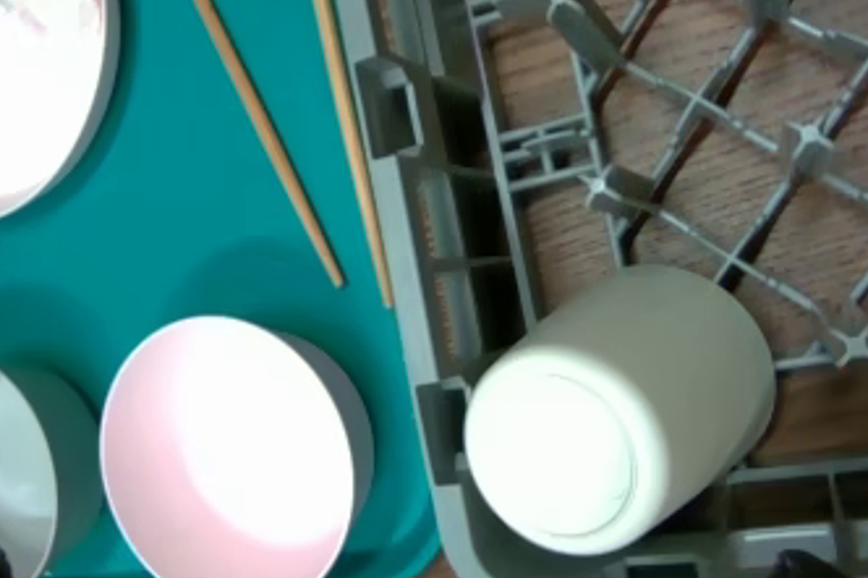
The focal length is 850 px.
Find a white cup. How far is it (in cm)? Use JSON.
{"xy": [620, 406], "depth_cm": 20.4}
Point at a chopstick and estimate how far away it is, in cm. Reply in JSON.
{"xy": [283, 166], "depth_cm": 36.7}
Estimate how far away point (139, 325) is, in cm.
41.0
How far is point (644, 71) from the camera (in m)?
0.296
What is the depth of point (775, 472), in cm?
28.6
